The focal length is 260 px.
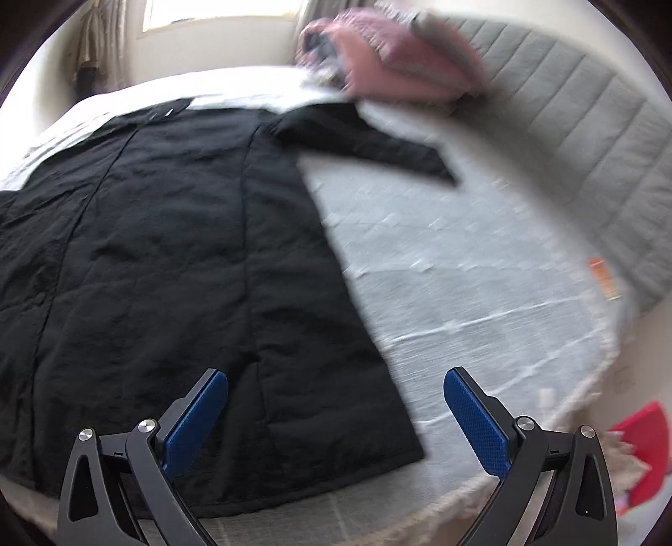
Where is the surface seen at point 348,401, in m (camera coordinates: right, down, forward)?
(0.007, 0.067, 0.151)

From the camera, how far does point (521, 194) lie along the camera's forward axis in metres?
0.481

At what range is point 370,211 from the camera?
10.78 inches

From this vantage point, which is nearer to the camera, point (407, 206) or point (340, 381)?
point (340, 381)

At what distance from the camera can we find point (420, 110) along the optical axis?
710 millimetres

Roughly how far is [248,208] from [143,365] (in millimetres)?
170

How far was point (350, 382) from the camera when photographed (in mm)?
159

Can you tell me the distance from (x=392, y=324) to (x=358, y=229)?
0.339 feet

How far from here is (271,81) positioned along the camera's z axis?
0.635 meters

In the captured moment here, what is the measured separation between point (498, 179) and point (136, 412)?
714mm

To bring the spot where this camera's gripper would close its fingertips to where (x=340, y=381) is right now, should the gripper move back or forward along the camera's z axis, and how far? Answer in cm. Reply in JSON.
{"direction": "forward", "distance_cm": 2.8}

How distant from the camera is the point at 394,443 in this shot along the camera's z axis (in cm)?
13.9

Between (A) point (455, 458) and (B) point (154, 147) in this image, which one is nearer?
(A) point (455, 458)

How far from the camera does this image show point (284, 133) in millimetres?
322

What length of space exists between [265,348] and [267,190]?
17.2cm

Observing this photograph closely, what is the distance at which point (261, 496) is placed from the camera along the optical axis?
4.21 inches

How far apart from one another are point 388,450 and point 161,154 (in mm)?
429

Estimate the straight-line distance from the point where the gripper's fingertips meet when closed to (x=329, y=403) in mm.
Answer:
36

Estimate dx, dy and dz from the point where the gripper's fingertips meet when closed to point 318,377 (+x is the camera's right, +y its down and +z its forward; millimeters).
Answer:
(-12, 16, 27)

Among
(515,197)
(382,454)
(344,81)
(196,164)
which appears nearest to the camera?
(382,454)

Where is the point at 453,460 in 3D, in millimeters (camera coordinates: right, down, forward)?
(81, 115, 139)

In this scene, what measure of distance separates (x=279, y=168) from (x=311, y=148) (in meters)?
0.093

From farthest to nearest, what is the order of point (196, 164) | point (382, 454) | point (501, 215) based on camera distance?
point (501, 215) > point (196, 164) > point (382, 454)

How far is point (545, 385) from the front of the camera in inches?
7.73

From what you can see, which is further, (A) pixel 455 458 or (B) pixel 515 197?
(B) pixel 515 197

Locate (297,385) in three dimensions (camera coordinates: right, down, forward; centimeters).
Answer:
(-2.4, 5.7, 15.1)

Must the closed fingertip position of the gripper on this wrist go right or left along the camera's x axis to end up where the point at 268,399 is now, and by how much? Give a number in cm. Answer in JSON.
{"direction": "left", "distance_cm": 4.2}
